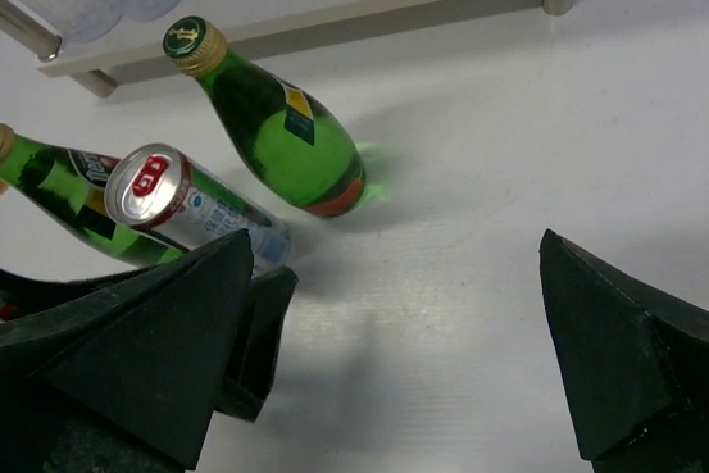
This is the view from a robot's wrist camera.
Moving forward 30 centimetres along where it's aimed, does the hand stay short of the green bottle seen at (289, 139)? Return a boolean. -> false
sideways move needed to align with the green bottle seen at (289, 139)? -> 7.0 centimetres left
Exercise: find the lateral displacement from the fingertips to the silver can seen at (160, 192). -> 13.6 centimetres left
